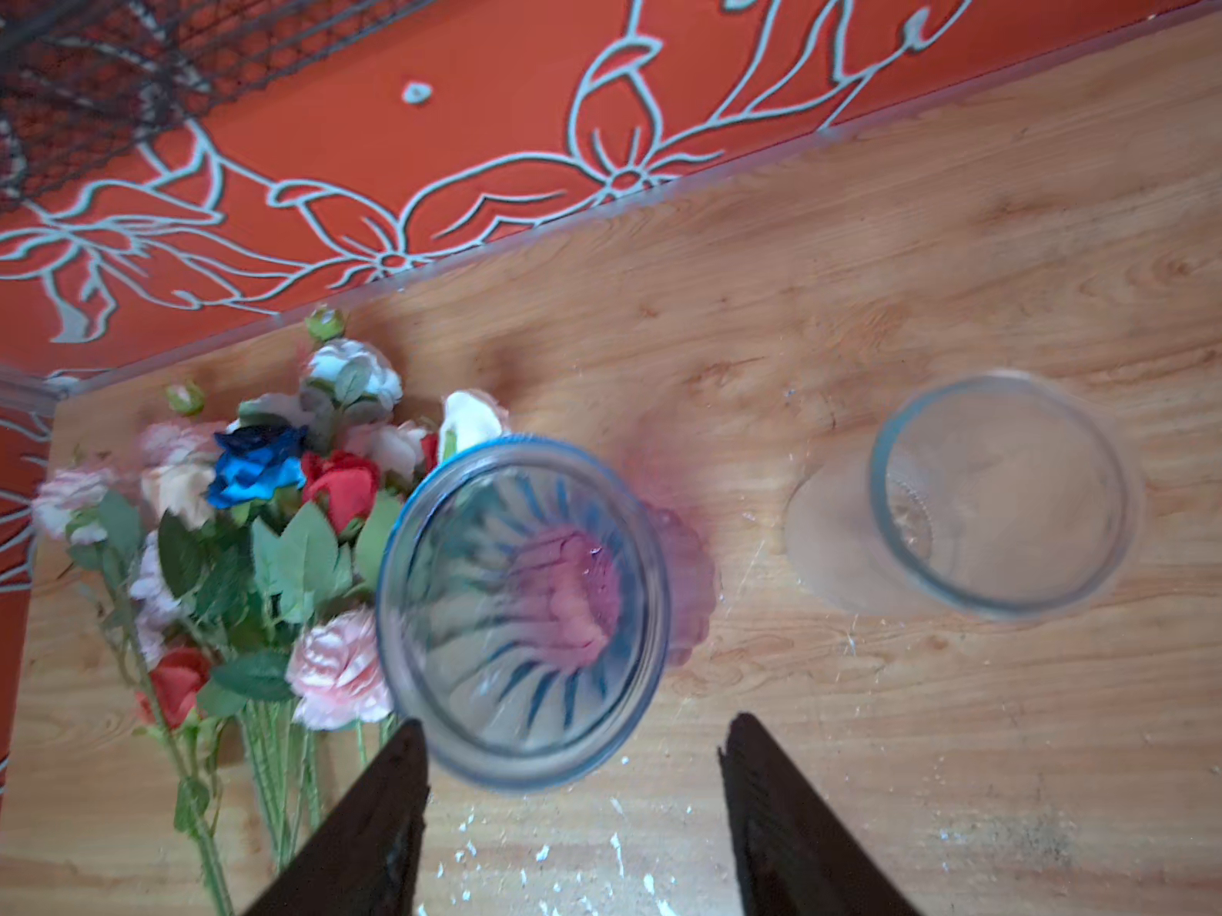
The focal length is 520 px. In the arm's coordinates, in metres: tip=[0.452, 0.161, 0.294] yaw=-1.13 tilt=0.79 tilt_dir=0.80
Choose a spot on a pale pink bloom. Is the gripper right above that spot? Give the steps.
Pale pink bloom: at (333, 675)
Going straight down, the gripper lands at: (646, 684)
Offset right in the image ≈ -0.216 m
Offset up in the image ≈ -0.020 m
Image right, in the arm's axes = (cos(yaw), sin(yaw)) = (cos(-1.13), sin(-1.13)) = (0.427, -0.904)
Image up, in the arm's axes = (-sin(yaw), cos(yaw)) = (0.904, 0.427)
Move = offset right × image right + offset up × image up = -0.216 × (0.427, -0.904) + (-0.020) × (0.904, 0.427) = (-0.110, 0.187) m
New position = tip + move = (0.452, 0.161) + (-0.110, 0.187) = (0.342, 0.348) m
Length of the move = √((-0.110)² + 0.187²) = 0.217 m
Lined up (within 0.02 m)? 0.217 ≥ 0.02, so no
